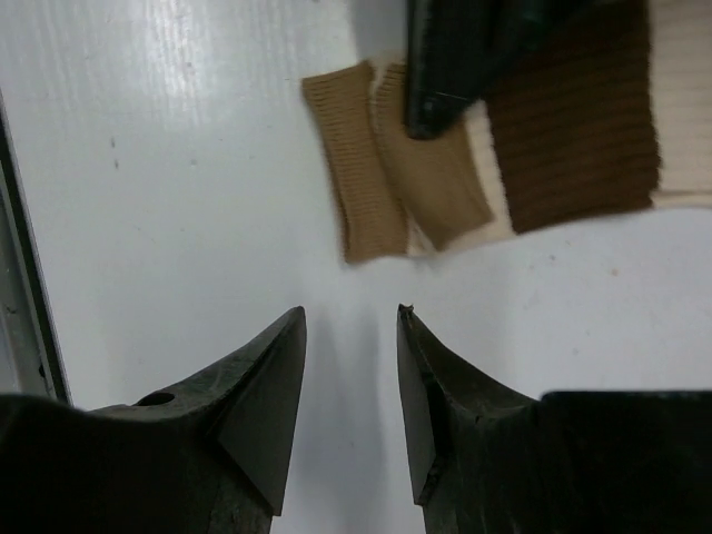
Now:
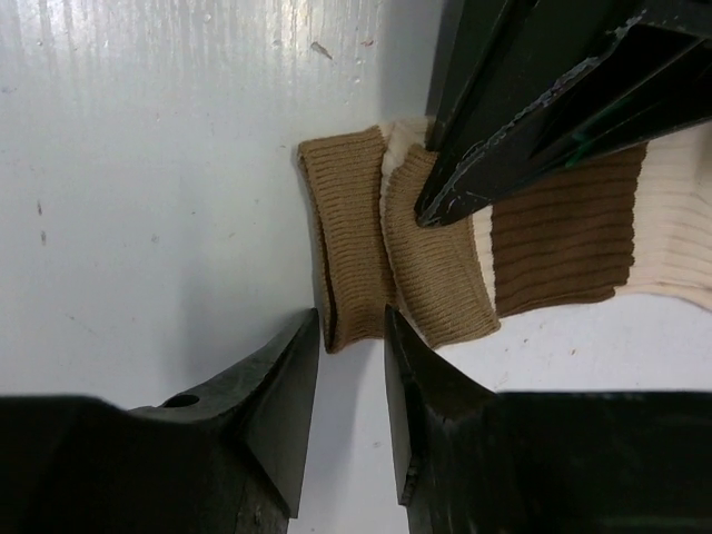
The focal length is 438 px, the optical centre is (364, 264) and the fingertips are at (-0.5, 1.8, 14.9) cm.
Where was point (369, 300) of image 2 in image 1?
[381, 215]
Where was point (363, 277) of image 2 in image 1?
[371, 194]
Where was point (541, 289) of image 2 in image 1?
[558, 200]
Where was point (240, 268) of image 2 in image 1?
[263, 186]
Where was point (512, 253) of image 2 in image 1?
[518, 164]
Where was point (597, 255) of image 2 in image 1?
[618, 159]
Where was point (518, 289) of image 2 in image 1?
[533, 201]
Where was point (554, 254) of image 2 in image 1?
[567, 162]
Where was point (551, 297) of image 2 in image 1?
[572, 208]
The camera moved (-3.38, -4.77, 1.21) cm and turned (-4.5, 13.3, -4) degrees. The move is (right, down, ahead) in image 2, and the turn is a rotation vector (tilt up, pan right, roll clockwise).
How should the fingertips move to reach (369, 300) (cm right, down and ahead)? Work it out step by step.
Same point in image 1: (381, 215)
Lens distortion: small
Corrected for the turn = (381, 215) rotated by (4.5, -13.3, 4) degrees = (283, 176)
Parallax in y = 176 − 300 = -124 px
Pixels from centre = 176 − 264 = -88 px
Depth = (focal length × move down − pixels from centre × move ahead) / parallax = (438 × (-4.77) − (-88) × 1.21) / (-124) = (-2089.26 − (-106.48)) / (-124) = -1982.78 / (-124) = 16.0 cm
Right of the camera = (x − centre x) × depth / focal length = (369 − 364) × 16.0 / 438 = 0.2 cm
Down from the camera = (y − centre y) × depth / focal length = (300 − 264) × 16.0 / 438 = 1.3 cm
From the fingertips = (right, down, depth) − fingertips = (0.2, 1.3, 16.0) − (-0.5, 1.8, 14.9) = (0.7, -0.5, 1.1) cm
Would the fingertips close on that exact spot? maybe
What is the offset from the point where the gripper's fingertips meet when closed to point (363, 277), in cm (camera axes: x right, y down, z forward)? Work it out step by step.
Same point in image 1: (371, 194)
Lens distortion: small
Corrected for the turn = (371, 194) rotated by (4.5, -13.3, 4) degrees = (274, 153)
Parallax in y = 153 − 277 = -124 px
Pixels from centre = 153 − 264 = -111 px
Depth = (focal length × move down − pixels from centre × move ahead) / parallax = (438 × (-4.77) − (-111) × 1.21) / (-124) = (-2089.26 − (-134.31)) / (-124) = -1954.95 / (-124) = 15.8 cm
Right of the camera = (x − centre x) × depth / focal length = (363 − 364) × 15.8 / 438 = 0.0 cm
Down from the camera = (y − centre y) × depth / focal length = (277 − 264) × 15.8 / 438 = 0.5 cm
From the fingertips = (right, down, depth) − fingertips = (0.0, 0.5, 15.8) − (-0.5, 1.8, 14.9) = (0.5, -1.3, 0.9) cm
Would the fingertips close on that exact spot? no
